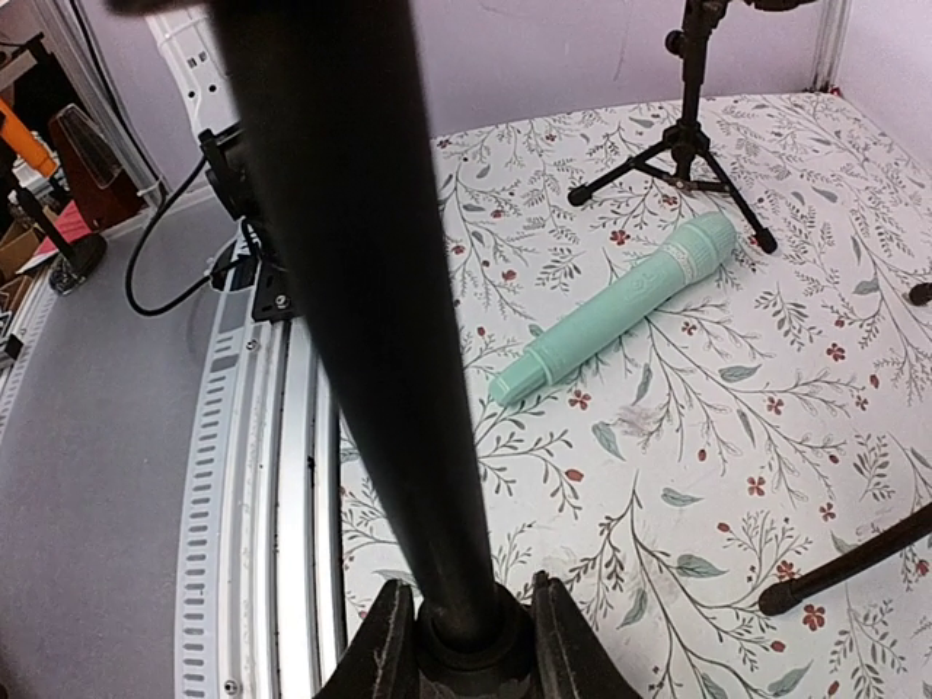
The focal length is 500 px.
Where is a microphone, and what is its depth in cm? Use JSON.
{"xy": [704, 241], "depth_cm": 33.7}
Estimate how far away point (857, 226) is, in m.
0.375
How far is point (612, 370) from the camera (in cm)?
33.7
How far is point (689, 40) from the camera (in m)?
0.303
